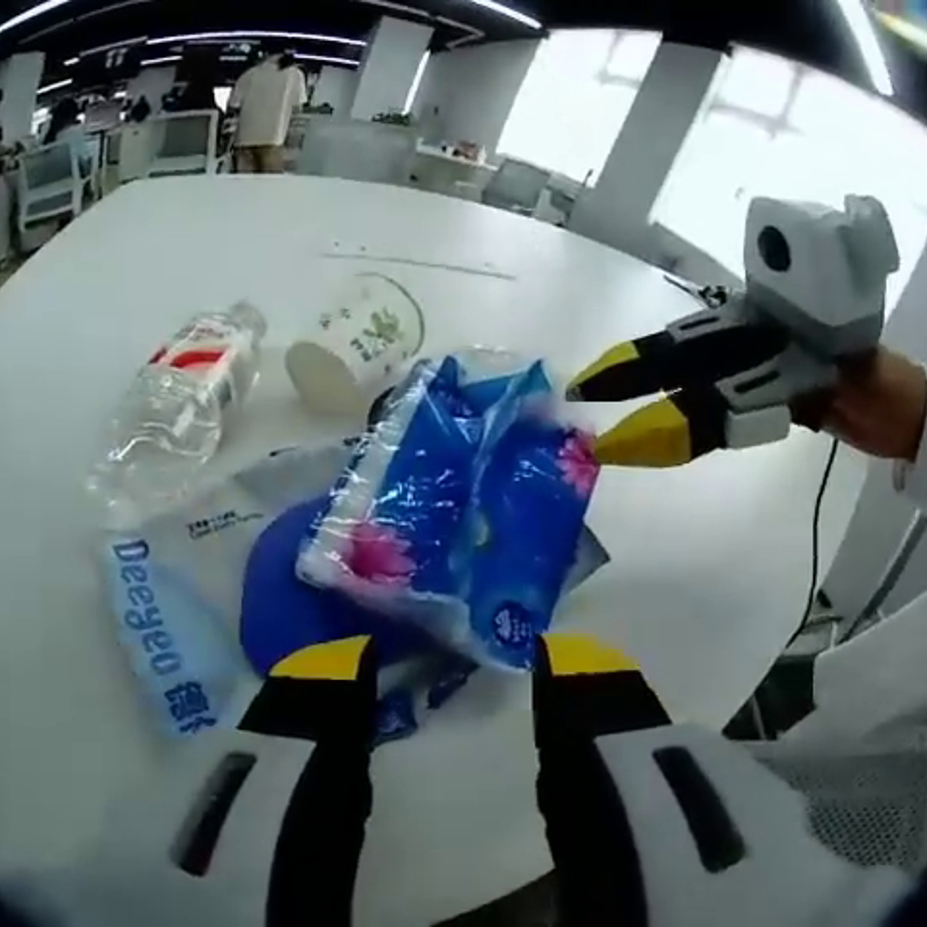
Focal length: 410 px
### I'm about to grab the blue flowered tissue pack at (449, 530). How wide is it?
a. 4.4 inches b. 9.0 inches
a

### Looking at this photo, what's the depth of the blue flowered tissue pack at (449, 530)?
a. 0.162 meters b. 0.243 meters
a

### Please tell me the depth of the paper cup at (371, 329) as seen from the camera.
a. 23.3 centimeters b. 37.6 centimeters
a

